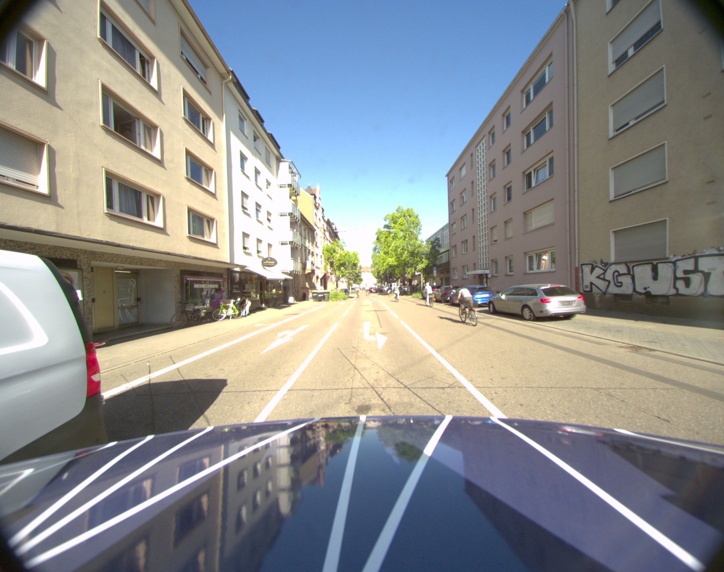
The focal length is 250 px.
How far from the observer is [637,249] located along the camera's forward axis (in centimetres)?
1025

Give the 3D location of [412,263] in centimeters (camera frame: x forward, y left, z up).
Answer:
(3999, -781, 401)

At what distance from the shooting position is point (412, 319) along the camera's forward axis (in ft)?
40.9

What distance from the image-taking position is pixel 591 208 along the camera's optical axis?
39.9ft

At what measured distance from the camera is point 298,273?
87.9 feet

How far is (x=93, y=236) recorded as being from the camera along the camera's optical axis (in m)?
7.74

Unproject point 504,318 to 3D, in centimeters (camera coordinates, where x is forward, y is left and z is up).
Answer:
(1229, -683, -141)

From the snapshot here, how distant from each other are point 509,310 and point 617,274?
15.6ft

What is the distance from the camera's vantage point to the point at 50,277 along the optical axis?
21.6ft

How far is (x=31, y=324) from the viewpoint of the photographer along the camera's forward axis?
1.55 meters

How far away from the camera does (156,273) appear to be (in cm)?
1079

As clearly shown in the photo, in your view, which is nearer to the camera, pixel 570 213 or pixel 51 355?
pixel 51 355

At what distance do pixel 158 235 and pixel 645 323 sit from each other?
18701mm

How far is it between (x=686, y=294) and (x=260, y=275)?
857 inches

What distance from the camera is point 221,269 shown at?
14.5 metres

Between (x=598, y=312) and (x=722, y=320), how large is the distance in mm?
4119

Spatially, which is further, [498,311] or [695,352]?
[498,311]

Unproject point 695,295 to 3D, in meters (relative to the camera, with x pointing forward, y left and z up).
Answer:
(8.45, -11.02, -0.22)

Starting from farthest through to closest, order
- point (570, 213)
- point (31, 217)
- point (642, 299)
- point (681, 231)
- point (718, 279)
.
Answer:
point (570, 213) → point (642, 299) → point (681, 231) → point (718, 279) → point (31, 217)

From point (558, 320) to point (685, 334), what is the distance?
357cm

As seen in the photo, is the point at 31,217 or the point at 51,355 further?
the point at 31,217

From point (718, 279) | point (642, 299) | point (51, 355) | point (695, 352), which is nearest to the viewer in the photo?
point (51, 355)

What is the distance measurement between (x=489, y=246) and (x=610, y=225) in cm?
1110
